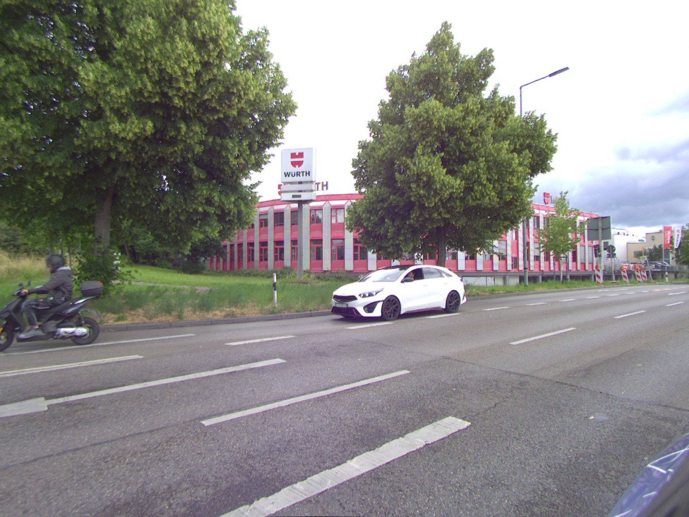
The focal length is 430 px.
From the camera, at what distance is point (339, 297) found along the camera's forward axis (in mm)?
11327

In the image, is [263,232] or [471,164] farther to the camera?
[263,232]

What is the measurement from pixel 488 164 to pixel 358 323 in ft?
34.7

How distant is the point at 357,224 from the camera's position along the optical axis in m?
20.7

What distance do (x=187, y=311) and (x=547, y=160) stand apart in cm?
1668

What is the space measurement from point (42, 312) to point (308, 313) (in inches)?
266

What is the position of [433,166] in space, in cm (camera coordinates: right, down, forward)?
(333, -334, 1626)

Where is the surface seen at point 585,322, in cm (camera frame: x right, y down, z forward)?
(575, 148, 1062)

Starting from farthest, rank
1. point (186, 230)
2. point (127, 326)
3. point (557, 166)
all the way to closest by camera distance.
point (557, 166)
point (186, 230)
point (127, 326)

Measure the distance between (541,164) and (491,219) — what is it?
10.3 ft

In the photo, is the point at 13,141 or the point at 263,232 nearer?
the point at 13,141

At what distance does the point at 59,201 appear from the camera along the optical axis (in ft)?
37.9

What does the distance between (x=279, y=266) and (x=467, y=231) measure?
84.1 ft

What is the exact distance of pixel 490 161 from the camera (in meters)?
17.6

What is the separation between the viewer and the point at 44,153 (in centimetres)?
952

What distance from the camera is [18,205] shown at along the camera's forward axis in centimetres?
1079

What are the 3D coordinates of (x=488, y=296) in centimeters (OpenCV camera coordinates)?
(639, 161, 1955)

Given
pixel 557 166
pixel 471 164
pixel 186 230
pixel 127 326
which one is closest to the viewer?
pixel 127 326

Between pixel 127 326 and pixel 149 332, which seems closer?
pixel 149 332

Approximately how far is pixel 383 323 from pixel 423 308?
7.23ft

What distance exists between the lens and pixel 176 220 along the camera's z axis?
479 inches

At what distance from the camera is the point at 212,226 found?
38.4 ft

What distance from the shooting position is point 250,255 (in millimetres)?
55400
